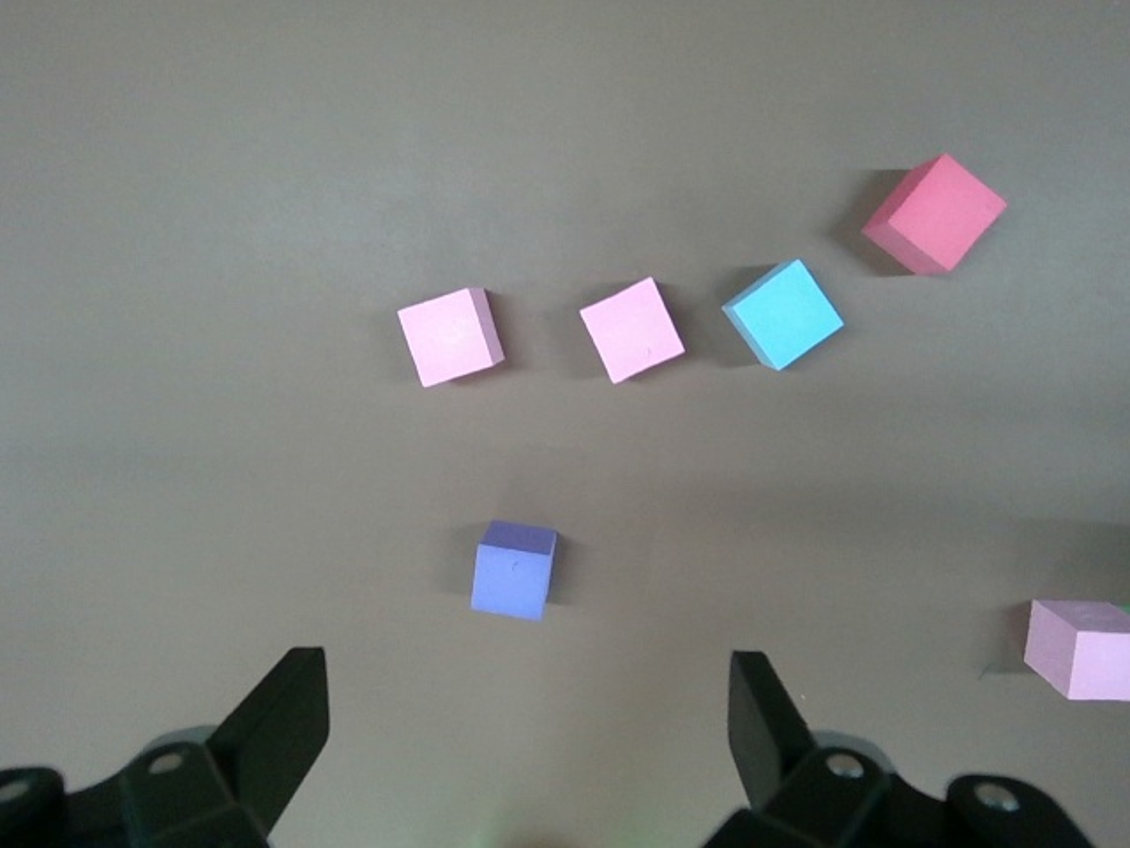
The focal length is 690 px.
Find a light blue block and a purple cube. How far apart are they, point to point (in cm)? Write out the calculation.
Light blue block: pixel (783, 317), depth ≈ 50.9 cm
Purple cube: pixel (1077, 649), depth ≈ 53.8 cm
Difference in the image plane ≈ 35.5 cm
Depth difference = 53.8 − 50.9 = 2.9 cm
Total distance = √(difference in the image plane² + depth difference²) = √(35.5² + 2.9²) = 35.6 cm
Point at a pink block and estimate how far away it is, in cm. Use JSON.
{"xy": [940, 211], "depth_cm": 48.8}
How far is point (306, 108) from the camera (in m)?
0.565
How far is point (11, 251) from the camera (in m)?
0.606
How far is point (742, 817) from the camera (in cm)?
8.7
